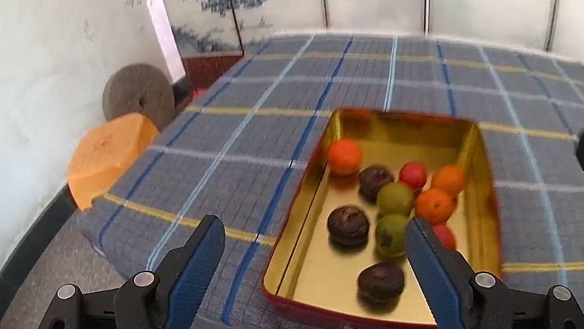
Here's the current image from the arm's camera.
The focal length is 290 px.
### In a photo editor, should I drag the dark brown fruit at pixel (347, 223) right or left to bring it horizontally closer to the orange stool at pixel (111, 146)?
Left

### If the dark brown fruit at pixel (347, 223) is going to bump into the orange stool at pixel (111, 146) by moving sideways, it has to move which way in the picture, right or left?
Left

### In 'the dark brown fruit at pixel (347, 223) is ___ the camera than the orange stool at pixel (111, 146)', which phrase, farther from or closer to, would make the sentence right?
Closer to

